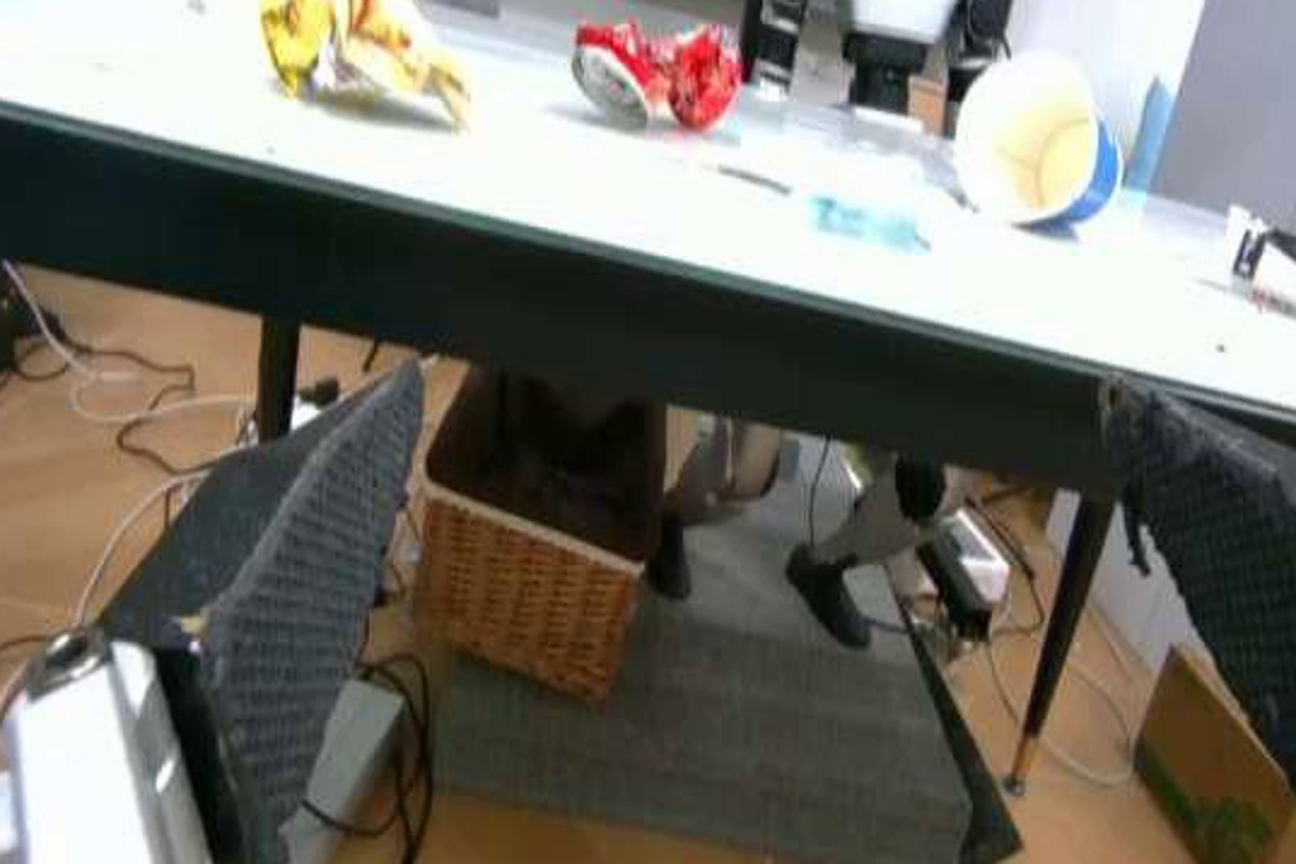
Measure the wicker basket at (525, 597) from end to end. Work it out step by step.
True size ≈ 28.0 cm
Endpoints: (426, 559), (625, 635)
Size in pixels = sqrt((625 - 426)^2 + (635 - 559)^2) = 213 px
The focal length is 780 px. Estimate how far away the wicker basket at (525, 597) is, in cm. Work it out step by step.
Depth = focal length * true size / size in pixels = 780 * 28.0 / 213 = 102.5 cm
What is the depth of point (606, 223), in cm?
28.3
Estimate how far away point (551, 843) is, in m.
1.04
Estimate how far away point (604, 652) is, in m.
1.08
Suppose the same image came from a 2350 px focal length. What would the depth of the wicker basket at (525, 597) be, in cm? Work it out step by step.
Depth = focal length * true size / size in pixels = 2350 * 28.0 / 213 = 308.9 cm
